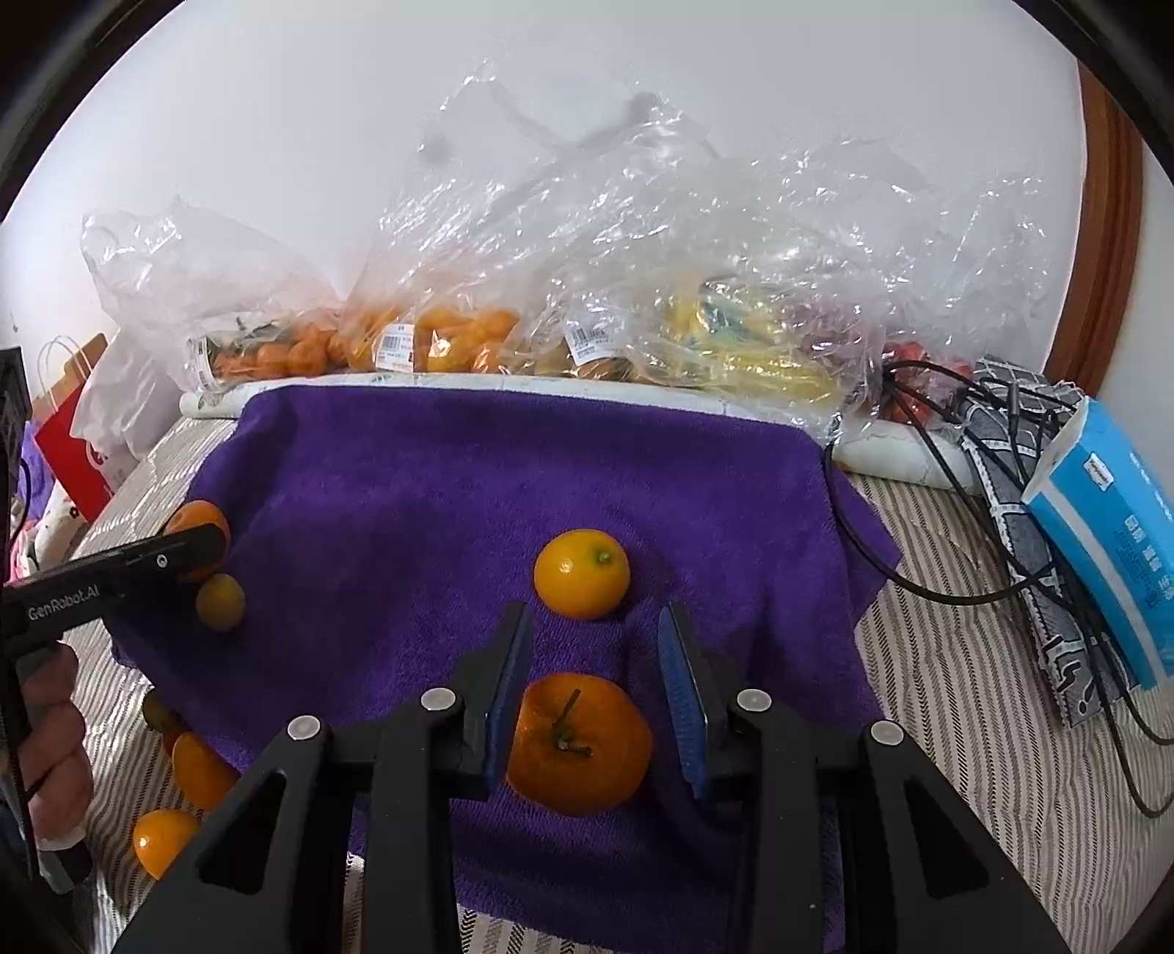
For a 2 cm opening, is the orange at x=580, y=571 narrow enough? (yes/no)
no
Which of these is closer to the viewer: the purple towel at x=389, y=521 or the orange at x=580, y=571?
Pretty sure it's the orange.
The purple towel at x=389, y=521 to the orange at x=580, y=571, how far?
My estimate is 11.5 cm.
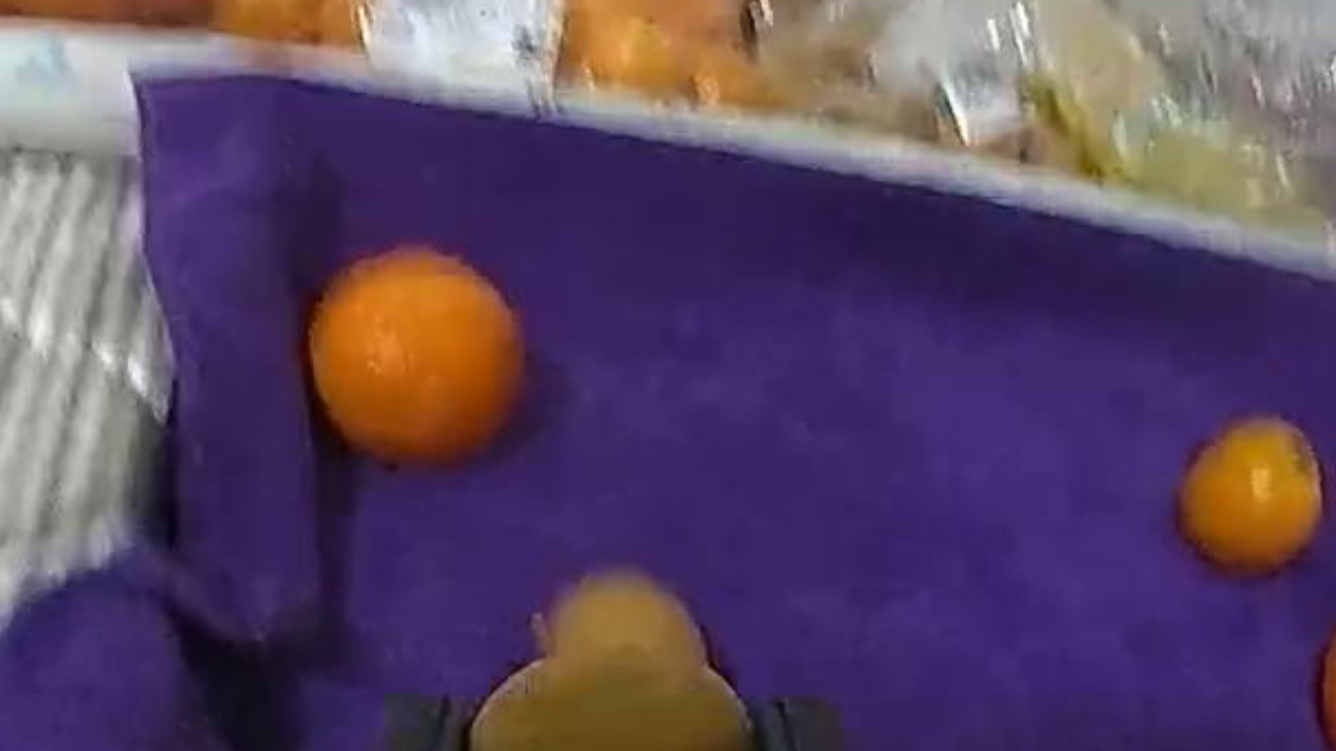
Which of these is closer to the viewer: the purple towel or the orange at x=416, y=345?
Pretty sure it's the orange.
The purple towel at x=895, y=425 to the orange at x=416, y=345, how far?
My estimate is 12.0 cm.
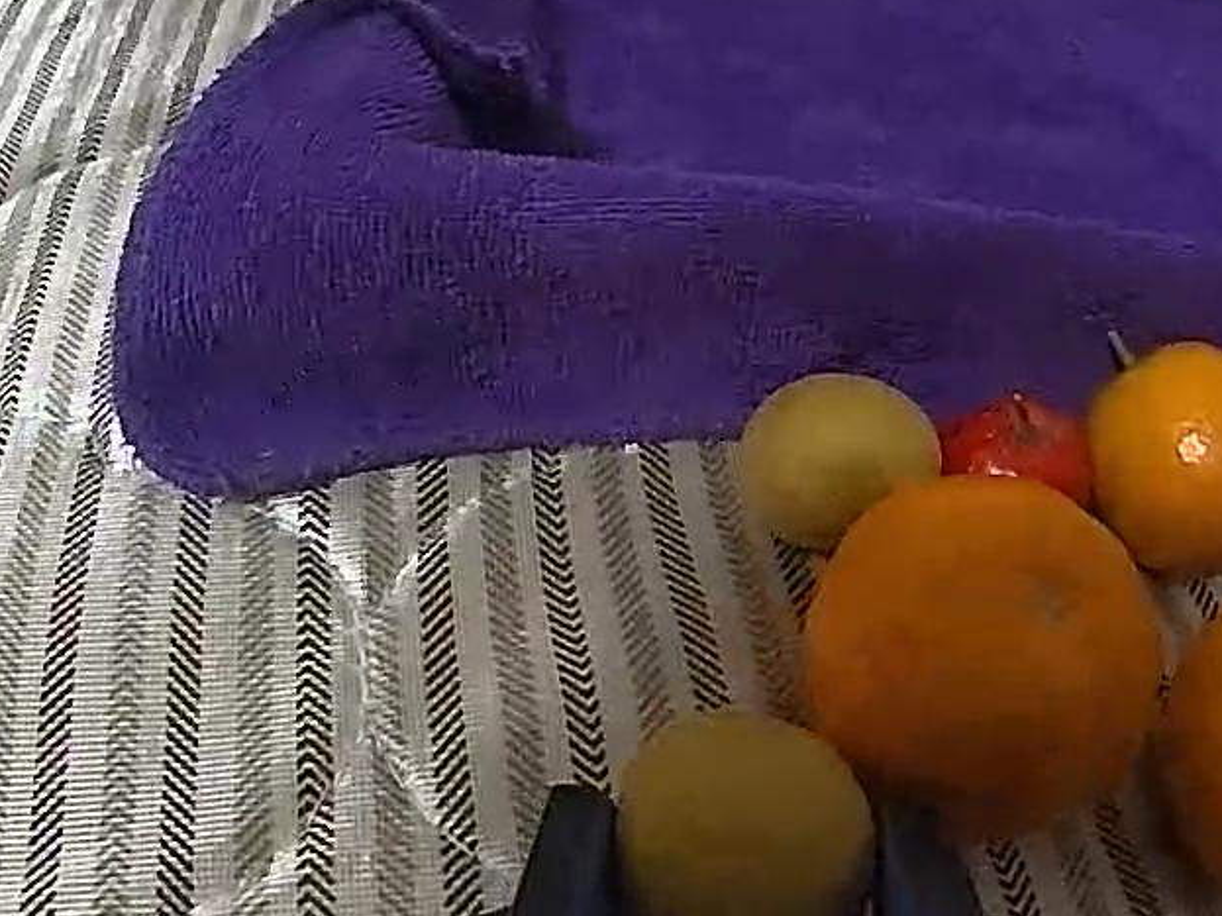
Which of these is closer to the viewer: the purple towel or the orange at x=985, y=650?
Pretty sure it's the orange.
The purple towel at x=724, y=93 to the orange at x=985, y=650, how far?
My estimate is 14.7 cm.
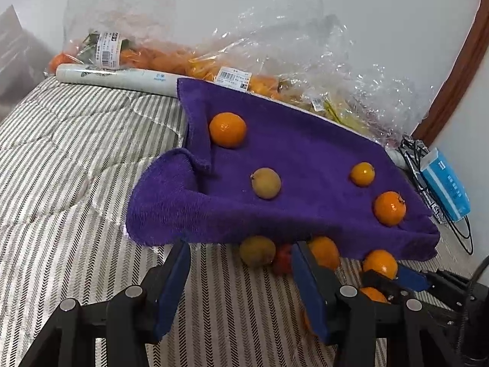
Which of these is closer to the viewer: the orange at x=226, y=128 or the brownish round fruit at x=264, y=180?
Pretty sure it's the brownish round fruit.
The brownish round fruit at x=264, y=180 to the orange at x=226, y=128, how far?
My estimate is 7.3 cm.
